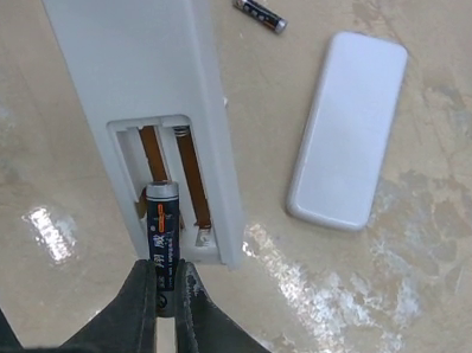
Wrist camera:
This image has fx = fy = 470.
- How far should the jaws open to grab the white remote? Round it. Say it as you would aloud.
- Five centimetres
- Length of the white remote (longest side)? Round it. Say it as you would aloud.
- Thirteen centimetres
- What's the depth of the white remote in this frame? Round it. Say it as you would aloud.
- Thirty-one centimetres
